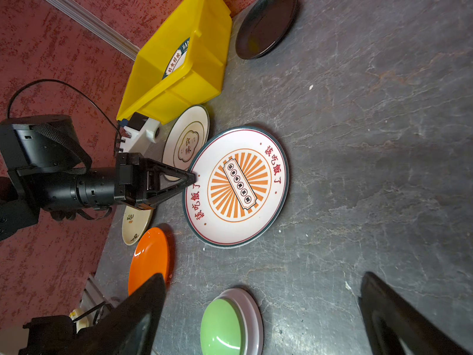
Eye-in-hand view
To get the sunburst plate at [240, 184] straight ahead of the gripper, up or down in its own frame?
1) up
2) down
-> 2
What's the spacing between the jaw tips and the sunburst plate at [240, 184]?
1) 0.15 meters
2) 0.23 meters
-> 2
